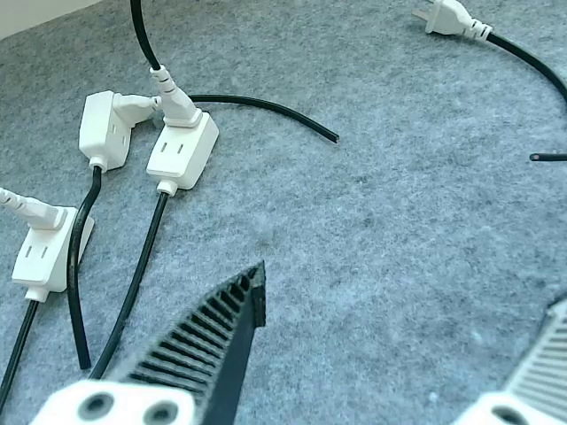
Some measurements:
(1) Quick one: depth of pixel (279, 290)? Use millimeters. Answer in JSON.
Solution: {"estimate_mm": 203}
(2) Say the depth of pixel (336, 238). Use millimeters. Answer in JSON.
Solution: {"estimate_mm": 210}
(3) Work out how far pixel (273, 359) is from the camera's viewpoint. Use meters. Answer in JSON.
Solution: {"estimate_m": 0.188}
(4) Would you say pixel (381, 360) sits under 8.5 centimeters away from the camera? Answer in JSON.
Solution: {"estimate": false}
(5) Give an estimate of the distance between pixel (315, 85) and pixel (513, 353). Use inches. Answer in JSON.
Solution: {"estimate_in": 7.4}
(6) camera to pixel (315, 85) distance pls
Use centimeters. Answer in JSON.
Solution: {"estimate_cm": 26.4}
